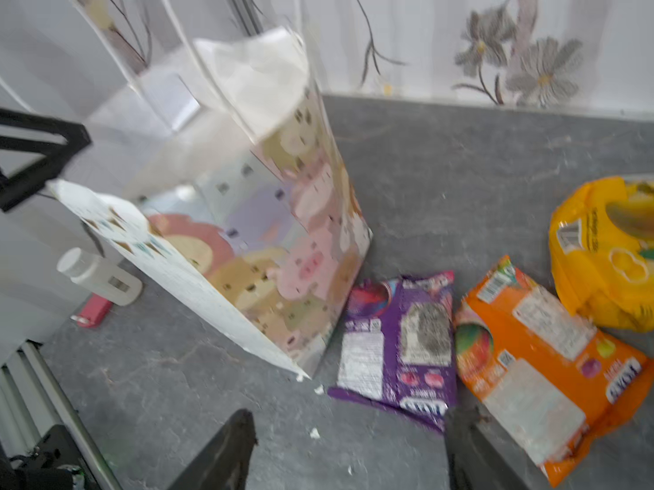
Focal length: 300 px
Pulling a string tight with the orange packet at (560,382) as the anchor and the purple packet at (398,353) as the far end, which way does it stretch in the image, left or right?
Answer: left
From the camera's view, to catch the purple packet at (398,353) before it topples sideways into the orange packet at (560,382), put the support on its left or right side?
Answer: right
